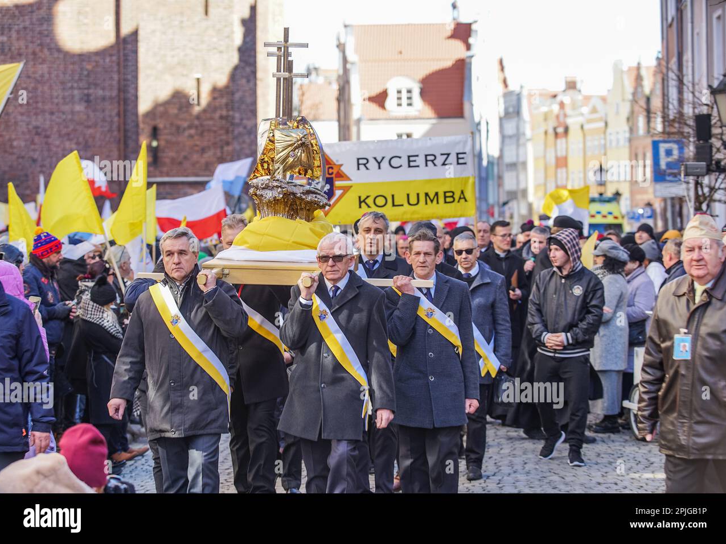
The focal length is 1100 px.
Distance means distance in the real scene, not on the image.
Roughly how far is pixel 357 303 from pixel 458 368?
1040 mm

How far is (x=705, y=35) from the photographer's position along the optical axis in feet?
85.7

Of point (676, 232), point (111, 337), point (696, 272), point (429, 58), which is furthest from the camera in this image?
point (429, 58)

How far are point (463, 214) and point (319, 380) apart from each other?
19.7ft

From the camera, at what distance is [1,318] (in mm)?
6234

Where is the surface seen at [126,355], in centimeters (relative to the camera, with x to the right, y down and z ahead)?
(-144, 51, 670)

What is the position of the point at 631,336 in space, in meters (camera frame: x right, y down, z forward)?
(2.94, 0.71, 12.03)

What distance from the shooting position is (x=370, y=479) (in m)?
9.34

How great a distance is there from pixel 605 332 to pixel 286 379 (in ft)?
15.6

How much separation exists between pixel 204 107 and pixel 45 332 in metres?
25.5

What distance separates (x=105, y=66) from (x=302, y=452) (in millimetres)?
30387

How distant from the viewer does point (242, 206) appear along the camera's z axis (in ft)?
98.0

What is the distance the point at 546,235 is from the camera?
12481 mm

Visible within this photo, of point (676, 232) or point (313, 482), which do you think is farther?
point (676, 232)

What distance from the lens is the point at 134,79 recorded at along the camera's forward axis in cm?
3498

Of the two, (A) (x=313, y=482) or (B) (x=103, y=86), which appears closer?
(A) (x=313, y=482)

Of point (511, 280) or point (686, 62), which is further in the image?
point (686, 62)

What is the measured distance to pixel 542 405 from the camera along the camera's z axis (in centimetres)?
990

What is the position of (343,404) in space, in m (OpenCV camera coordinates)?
(-0.11, 0.79, 6.52)

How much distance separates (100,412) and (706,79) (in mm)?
20603

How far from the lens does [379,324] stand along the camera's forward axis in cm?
665

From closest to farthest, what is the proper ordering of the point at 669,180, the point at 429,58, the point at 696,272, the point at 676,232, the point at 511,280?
1. the point at 696,272
2. the point at 511,280
3. the point at 676,232
4. the point at 669,180
5. the point at 429,58

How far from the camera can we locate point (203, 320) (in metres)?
6.67
